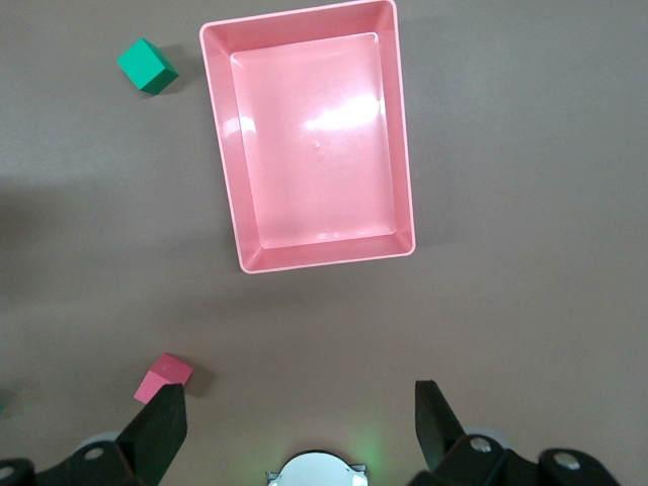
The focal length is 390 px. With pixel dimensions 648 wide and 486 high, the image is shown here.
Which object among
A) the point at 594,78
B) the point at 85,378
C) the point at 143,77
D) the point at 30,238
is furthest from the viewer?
the point at 85,378

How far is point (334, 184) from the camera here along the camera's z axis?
614 millimetres

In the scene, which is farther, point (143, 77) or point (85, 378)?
point (85, 378)

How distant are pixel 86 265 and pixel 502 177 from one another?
69.2 cm

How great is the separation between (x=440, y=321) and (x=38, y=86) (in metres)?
0.734

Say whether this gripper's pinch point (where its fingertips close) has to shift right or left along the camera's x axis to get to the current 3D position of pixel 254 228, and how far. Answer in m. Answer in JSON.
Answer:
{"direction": "left", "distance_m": 0.102}

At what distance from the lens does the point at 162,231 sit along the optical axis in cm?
63.6

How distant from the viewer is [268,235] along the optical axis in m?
0.635

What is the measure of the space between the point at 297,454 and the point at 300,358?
0.198 m

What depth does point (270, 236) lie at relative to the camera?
0.635 meters

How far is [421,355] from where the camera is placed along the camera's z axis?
679 mm

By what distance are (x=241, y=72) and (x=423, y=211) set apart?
1.142 ft

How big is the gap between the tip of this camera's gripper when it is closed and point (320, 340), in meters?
0.523

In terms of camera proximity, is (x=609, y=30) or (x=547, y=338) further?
(x=547, y=338)

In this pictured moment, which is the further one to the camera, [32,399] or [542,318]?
[32,399]

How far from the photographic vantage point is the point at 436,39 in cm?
56.4

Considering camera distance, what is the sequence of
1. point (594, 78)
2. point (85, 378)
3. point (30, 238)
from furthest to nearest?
point (85, 378)
point (30, 238)
point (594, 78)

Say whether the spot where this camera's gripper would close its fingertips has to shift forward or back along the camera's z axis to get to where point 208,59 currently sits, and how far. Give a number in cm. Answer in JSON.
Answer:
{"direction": "forward", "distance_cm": 32.5}

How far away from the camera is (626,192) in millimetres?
608

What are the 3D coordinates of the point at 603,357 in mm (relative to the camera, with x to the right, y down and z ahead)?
(482, 197, 673)

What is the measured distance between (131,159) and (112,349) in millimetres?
336

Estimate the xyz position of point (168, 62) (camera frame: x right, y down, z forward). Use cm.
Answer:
(-23.2, -26.8, 57.0)

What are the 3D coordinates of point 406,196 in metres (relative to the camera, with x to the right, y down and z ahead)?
(0.108, -0.064, 0.528)

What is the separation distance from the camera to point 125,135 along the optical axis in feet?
1.976

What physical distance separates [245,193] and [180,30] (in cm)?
25.4

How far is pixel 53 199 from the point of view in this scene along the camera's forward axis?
0.627 m

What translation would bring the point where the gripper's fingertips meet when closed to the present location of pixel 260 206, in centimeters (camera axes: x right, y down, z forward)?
(-9.4, -12.1, 46.0)
